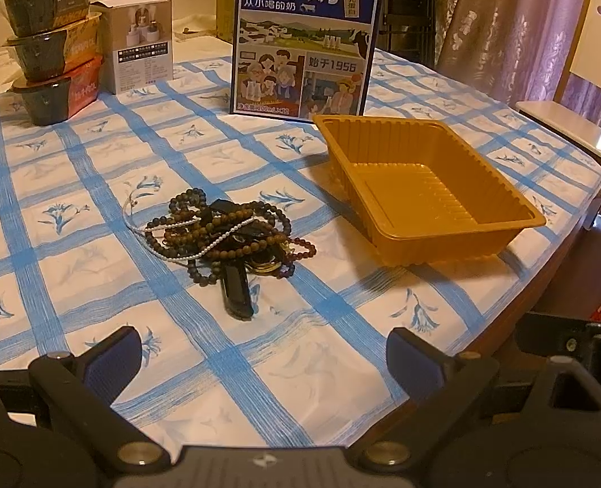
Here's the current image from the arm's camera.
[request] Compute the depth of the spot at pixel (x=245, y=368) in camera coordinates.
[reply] 0.309 meters
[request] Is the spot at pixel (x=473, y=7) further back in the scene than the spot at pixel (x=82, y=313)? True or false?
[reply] true
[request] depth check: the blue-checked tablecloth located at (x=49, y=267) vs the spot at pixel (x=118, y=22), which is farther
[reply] the spot at pixel (x=118, y=22)
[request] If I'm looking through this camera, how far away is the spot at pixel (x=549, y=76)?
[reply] 1.426 meters
